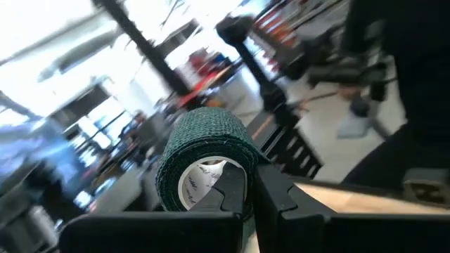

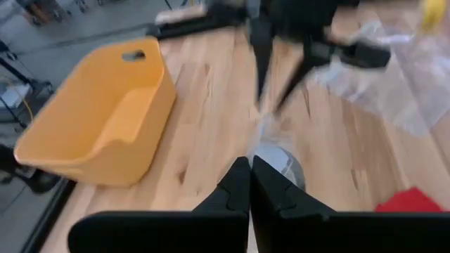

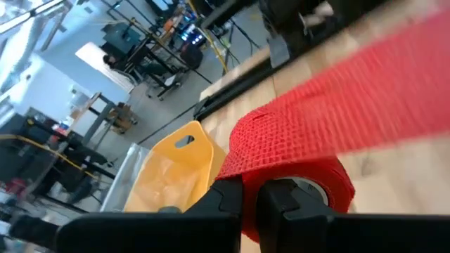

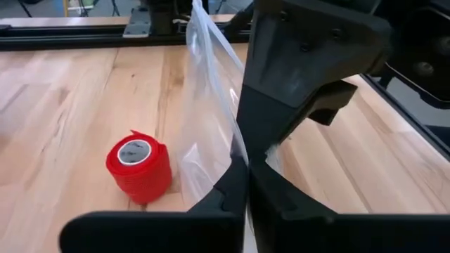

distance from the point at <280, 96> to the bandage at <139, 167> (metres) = 0.15
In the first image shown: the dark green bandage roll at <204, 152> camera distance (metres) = 0.10
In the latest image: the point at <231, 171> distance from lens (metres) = 0.09
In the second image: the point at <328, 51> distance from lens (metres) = 0.23
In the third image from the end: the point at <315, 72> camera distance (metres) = 0.43
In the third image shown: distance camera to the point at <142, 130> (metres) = 4.10
